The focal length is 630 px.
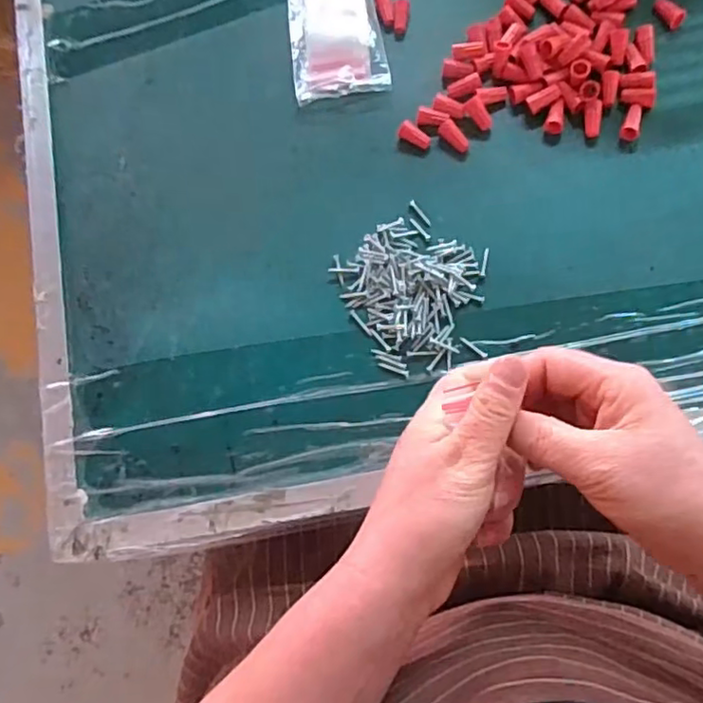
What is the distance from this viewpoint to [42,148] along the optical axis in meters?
0.48

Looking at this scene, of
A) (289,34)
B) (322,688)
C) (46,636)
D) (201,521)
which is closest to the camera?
(322,688)

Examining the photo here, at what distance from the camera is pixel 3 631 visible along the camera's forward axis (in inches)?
47.74

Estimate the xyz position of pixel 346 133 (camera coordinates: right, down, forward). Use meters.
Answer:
(-0.003, -0.152, 0.441)

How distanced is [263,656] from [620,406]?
193mm

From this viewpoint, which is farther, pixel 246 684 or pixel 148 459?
pixel 148 459

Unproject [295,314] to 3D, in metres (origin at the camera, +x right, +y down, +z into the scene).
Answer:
(-0.036, -0.024, 0.418)

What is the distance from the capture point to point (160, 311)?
438mm

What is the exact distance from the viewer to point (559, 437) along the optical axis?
0.28 m

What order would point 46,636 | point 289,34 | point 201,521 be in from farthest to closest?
point 46,636 > point 289,34 > point 201,521

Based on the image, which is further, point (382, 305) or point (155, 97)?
point (155, 97)

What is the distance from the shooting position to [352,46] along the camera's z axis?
448mm

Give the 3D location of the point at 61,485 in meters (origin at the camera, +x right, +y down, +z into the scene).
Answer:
(-0.187, 0.086, 0.424)

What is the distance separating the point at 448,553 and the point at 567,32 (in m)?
0.35

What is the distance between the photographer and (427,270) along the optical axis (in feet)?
1.33

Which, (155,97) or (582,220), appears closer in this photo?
(582,220)

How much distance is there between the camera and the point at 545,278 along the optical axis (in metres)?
0.40

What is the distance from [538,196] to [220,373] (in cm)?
24.0

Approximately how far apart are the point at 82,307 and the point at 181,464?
0.13 metres

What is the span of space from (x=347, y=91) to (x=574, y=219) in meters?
0.18

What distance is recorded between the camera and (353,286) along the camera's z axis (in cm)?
41.6

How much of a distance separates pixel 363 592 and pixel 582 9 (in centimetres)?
40.8

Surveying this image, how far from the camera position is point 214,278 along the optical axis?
1.433 ft
